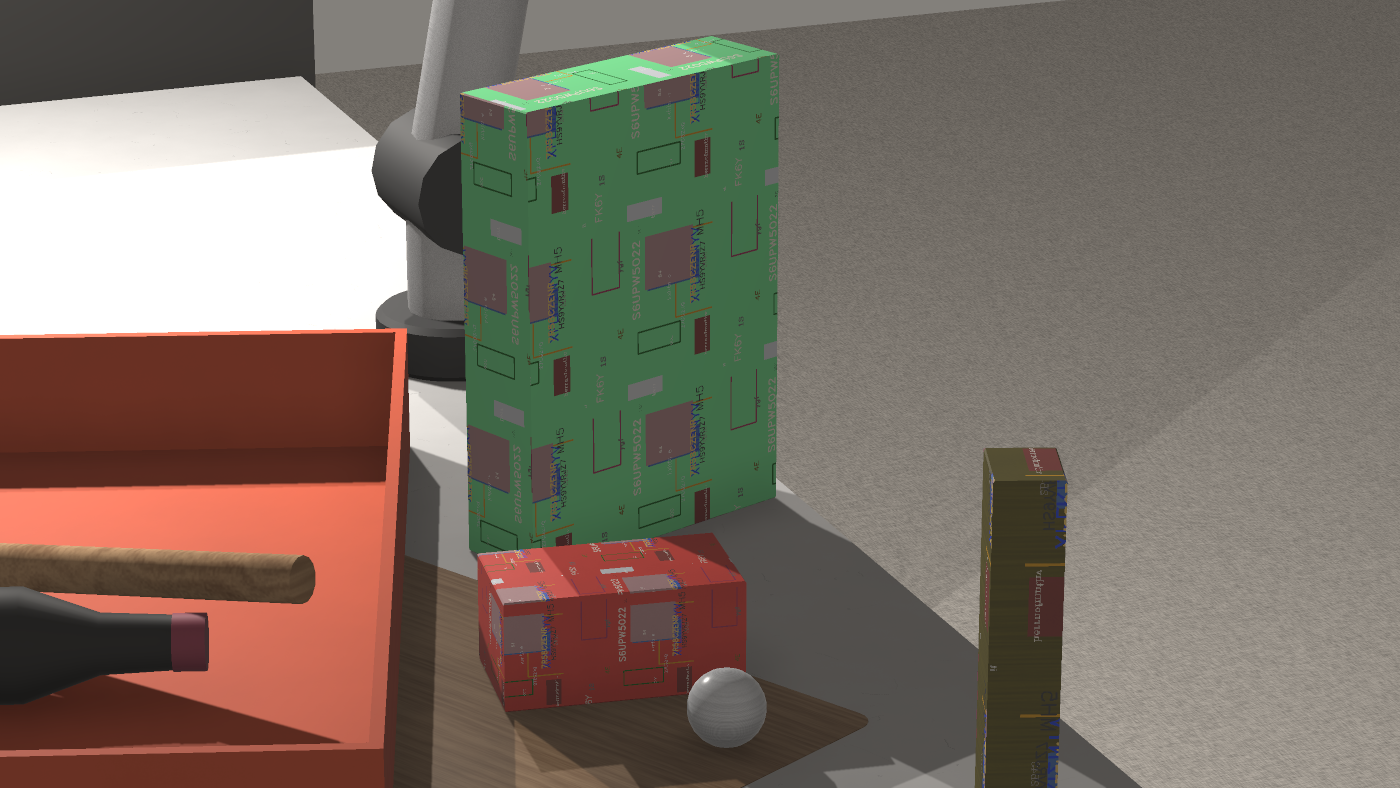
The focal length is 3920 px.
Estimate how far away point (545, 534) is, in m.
2.166
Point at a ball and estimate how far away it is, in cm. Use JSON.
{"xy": [726, 707], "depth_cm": 193.4}
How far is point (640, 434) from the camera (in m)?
2.197
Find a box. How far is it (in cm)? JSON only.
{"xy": [608, 620], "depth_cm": 199.3}
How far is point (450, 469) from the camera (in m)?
2.330
